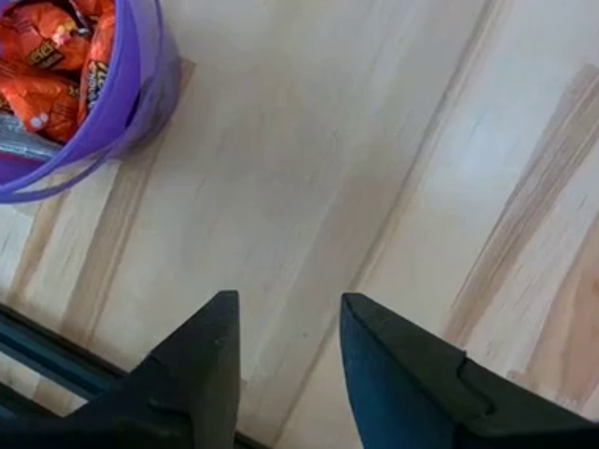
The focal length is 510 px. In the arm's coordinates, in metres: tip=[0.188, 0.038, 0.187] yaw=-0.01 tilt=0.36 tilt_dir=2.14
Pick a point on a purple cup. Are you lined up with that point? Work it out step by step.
Purple cup: pixel (139, 79)
Spot straight below the gripper: (332, 241)
Offset right in the picture ≈ -0.082 m
Offset up in the picture ≈ 0.078 m
Picture right, in the arm's axes = (cos(yaw), sin(yaw)) = (cos(-0.01), sin(-0.01)) = (1.000, -0.010)
Picture up, in the arm's axes = (-sin(yaw), cos(yaw)) = (0.010, 1.000)
Move = offset right × picture right + offset up × picture up = -0.082 × (1.000, -0.010) + 0.078 × (0.010, 1.000) = (-0.081, 0.079) m
Goal = tip + move = (0.188, 0.038) + (-0.081, 0.079) = (0.107, 0.117) m
Distance to move = √((-0.081)² + 0.079²) = 0.113 m
Lined up (within 0.02 m)? 0.113 ≥ 0.02, so no
